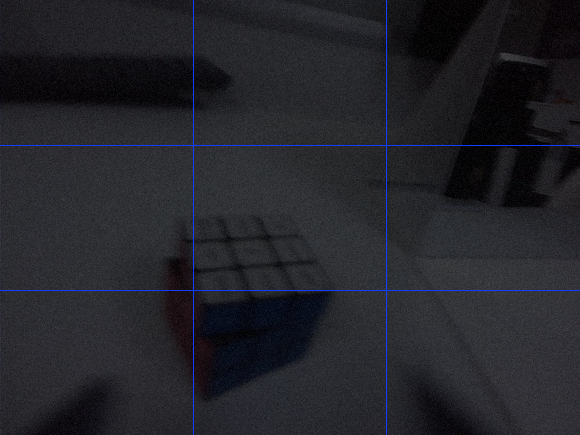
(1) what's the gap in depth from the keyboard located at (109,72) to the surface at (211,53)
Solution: 13.6 centimeters
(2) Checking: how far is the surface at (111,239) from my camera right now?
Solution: 25.5 centimeters
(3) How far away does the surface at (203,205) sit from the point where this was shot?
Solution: 30.7 centimeters
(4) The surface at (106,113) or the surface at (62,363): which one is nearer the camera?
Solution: the surface at (62,363)
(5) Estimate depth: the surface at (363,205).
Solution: 36.7 centimeters
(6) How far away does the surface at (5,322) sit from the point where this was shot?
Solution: 19.2 centimeters
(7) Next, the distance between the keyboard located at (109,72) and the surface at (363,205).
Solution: 27.7 centimeters
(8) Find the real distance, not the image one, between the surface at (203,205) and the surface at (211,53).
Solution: 31.1 centimeters
